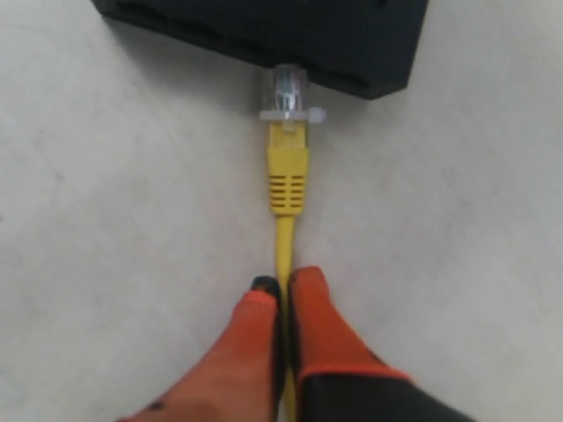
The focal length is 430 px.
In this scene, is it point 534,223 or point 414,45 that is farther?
point 534,223

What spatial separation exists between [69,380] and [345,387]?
92 millimetres

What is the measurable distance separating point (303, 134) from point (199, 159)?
0.033 m

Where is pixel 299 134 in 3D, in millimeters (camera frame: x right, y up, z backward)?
(5, 16, -115)

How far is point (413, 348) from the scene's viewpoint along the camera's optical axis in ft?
0.474

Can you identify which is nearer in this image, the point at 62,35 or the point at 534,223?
the point at 62,35

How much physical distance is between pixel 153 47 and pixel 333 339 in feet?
0.305

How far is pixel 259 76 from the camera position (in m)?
0.130

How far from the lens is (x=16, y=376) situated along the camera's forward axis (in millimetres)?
120

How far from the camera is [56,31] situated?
0.119 meters

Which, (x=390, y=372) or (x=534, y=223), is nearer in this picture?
(x=390, y=372)

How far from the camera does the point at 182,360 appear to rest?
12.9 centimetres

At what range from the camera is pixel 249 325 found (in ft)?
0.292

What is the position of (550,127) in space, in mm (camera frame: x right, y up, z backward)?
(94, 23, -153)

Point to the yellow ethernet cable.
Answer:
[288, 180]

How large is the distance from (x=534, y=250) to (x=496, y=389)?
1.97 inches

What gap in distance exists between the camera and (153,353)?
0.417ft

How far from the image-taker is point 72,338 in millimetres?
122
